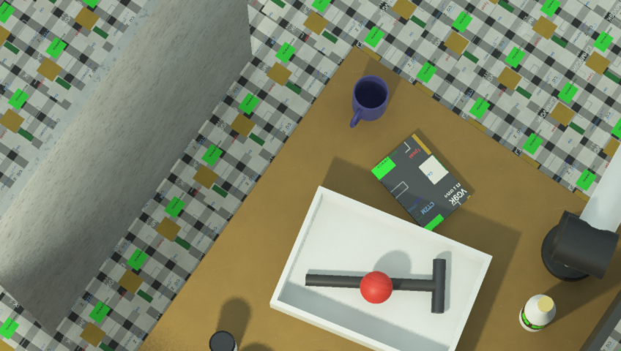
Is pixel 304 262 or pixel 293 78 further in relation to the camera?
pixel 293 78

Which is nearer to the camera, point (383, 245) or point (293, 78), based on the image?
point (383, 245)

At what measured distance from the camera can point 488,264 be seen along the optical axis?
4.62m

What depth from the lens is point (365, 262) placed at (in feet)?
15.39

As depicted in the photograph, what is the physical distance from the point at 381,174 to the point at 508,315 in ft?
1.28

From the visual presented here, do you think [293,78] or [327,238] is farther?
[293,78]

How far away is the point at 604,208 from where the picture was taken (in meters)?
4.31

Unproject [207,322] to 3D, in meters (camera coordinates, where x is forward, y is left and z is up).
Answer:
(4.671, 0.210, -0.302)

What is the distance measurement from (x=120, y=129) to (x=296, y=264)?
45.7cm

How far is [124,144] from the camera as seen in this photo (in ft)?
15.88

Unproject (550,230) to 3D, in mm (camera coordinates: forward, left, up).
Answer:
(4675, -491, -113)

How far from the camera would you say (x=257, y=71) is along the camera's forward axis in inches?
221.87

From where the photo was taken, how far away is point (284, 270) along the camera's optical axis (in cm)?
461.5

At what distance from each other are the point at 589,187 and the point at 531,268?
93.7 cm

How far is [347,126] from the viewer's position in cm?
474.4

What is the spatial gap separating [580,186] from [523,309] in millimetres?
1064

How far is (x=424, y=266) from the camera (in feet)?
15.39
